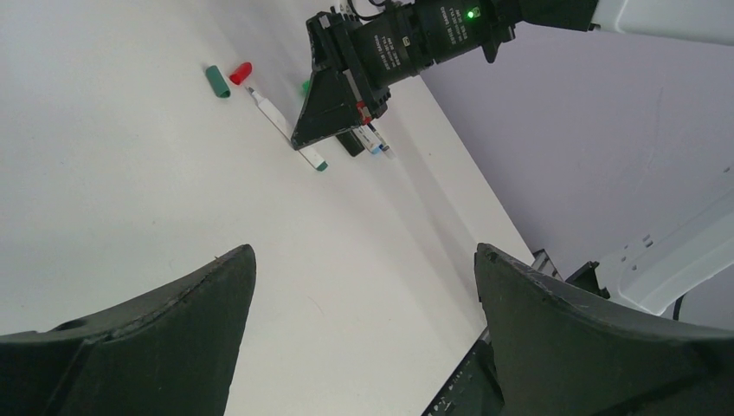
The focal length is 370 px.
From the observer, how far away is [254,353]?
9.91 inches

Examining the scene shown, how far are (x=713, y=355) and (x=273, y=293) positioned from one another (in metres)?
0.269

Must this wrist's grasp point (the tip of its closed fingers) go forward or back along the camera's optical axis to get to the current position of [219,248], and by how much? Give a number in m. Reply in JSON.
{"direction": "forward", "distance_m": 0.123}

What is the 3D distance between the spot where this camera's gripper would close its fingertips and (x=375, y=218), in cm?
27.0

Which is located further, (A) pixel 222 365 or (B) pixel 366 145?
(B) pixel 366 145

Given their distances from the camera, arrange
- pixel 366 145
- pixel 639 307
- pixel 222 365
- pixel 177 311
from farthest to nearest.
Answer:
pixel 366 145
pixel 639 307
pixel 222 365
pixel 177 311

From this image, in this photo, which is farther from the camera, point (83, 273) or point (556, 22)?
point (556, 22)

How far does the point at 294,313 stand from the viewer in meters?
0.288

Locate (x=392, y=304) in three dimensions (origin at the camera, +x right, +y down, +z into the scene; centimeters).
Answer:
(2.3, 9.5, 37.0)

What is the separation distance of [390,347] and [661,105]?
1.971 ft

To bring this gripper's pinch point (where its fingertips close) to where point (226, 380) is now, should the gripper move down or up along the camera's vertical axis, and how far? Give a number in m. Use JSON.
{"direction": "down", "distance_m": 0.037}

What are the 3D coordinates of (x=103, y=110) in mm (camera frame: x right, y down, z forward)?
(-189, -70, 263)

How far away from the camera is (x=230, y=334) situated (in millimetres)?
122

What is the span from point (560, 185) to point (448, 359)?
468 millimetres

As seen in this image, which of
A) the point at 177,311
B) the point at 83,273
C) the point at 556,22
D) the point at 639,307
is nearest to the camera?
the point at 177,311

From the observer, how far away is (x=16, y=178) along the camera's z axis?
208mm

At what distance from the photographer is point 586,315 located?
0.078m

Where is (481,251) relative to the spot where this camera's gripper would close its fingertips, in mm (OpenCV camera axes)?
(45, -1, -7)

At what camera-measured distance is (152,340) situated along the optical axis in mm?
78

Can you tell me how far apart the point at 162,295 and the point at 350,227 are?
291mm

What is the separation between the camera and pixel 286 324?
27.9cm

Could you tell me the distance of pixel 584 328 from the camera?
0.074 meters

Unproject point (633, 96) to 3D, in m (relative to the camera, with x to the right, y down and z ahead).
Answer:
(0.442, -0.188, 0.617)

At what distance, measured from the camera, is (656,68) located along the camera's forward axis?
593mm

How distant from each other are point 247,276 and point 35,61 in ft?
0.797

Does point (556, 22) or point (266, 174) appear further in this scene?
point (266, 174)

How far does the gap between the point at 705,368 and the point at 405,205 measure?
429 mm
